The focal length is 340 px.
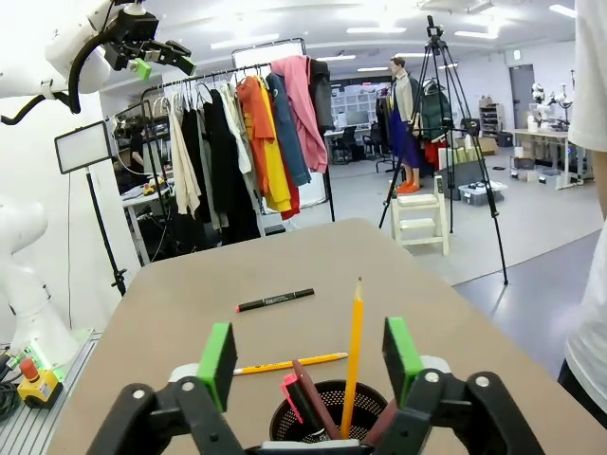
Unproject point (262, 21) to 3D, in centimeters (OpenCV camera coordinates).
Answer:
(-61.5, -308.3, 420.5)

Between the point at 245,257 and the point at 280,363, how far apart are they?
39.4cm

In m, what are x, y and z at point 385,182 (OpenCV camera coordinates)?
(1.218, -0.849, 5.115)

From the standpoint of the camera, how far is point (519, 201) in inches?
136.92

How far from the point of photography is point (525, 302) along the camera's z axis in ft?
5.911

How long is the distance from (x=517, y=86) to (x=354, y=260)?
6722mm

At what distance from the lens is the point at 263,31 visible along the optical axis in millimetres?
4625

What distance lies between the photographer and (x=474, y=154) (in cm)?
388.5

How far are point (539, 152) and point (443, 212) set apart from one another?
365.7cm

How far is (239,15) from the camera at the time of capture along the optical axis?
3875 mm

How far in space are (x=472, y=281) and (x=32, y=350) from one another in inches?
94.50

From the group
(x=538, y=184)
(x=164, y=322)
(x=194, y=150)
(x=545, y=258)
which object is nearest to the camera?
(x=164, y=322)

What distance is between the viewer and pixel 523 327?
1.618m

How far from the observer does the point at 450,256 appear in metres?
2.567

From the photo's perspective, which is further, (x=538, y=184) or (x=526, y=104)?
(x=526, y=104)

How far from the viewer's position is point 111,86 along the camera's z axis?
4.717m

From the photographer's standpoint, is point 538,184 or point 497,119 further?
point 497,119

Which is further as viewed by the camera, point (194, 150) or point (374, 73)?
point (374, 73)

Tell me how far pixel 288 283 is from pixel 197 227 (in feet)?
8.060

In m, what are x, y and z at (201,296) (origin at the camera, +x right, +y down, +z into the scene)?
(-0.197, 0.110, 0.629)

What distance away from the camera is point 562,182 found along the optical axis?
3.716m

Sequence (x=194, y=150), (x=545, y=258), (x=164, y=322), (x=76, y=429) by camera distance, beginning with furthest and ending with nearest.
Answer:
(x=545, y=258) → (x=194, y=150) → (x=164, y=322) → (x=76, y=429)

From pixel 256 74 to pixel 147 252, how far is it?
86.71 inches
